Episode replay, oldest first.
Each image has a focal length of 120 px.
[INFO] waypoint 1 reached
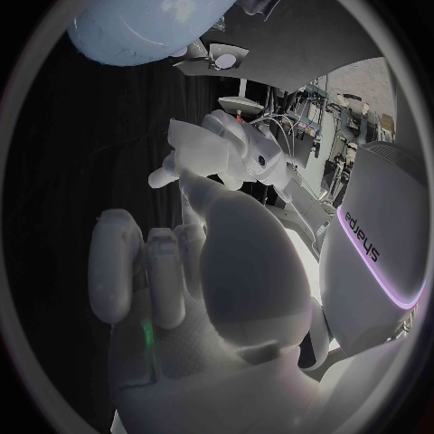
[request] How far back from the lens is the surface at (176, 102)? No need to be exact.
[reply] 100 cm
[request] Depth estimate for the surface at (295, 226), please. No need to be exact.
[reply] 270 cm
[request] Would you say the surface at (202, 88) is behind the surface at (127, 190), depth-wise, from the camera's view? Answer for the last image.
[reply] Yes
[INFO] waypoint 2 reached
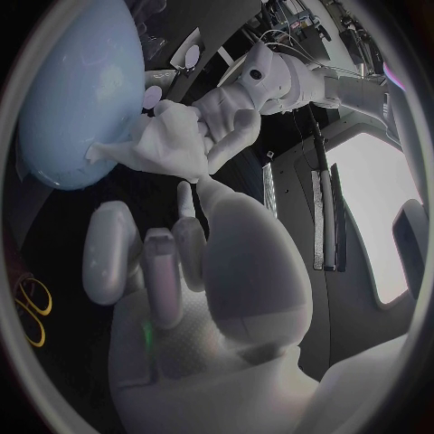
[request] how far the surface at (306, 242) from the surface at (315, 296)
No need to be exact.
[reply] 54 cm
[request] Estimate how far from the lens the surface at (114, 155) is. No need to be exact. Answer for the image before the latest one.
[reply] 51 cm
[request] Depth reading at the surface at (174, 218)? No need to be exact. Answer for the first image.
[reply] 161 cm
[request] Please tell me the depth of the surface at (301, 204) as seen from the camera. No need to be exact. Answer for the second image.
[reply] 153 cm
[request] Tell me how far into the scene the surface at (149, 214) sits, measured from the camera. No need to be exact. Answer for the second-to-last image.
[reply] 101 cm
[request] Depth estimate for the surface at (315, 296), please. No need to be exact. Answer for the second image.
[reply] 90 cm
